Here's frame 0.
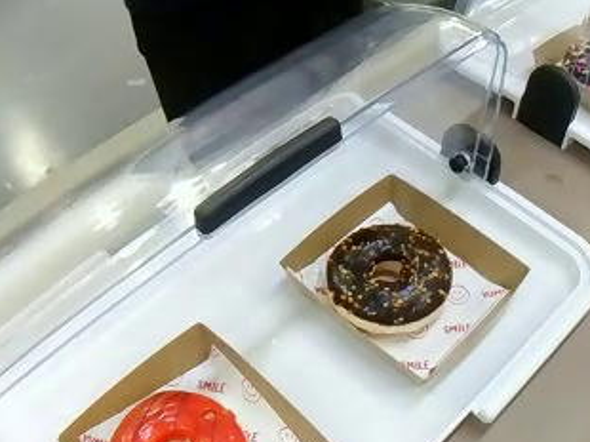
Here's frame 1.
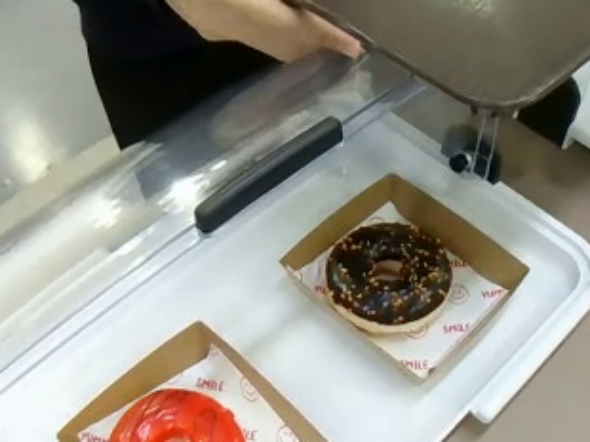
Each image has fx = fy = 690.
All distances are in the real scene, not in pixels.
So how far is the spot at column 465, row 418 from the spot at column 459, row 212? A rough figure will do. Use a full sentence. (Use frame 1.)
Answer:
The spot at column 465, row 418 and the spot at column 459, row 212 sit about 7in from each other.
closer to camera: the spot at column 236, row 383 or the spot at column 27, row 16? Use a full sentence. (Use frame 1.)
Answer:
Between the spot at column 27, row 16 and the spot at column 236, row 383, the nearer to the camera turns out to be the spot at column 236, row 383.
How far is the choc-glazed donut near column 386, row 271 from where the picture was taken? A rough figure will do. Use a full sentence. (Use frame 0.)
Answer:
The z-distance from the camera to the choc-glazed donut near column 386, row 271 is 20in.
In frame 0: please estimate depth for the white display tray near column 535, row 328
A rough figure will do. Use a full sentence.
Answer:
As far as I can tell, the white display tray near column 535, row 328 is 19in from the camera.
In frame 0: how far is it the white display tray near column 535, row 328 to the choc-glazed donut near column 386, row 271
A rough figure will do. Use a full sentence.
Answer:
The vector from the white display tray near column 535, row 328 to the choc-glazed donut near column 386, row 271 has a length of 5in.
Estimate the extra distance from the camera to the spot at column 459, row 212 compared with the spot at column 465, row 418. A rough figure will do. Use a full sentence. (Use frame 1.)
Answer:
Relative to the spot at column 465, row 418, the spot at column 459, row 212 is further back by 4in.
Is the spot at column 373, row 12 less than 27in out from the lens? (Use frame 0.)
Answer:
Yes
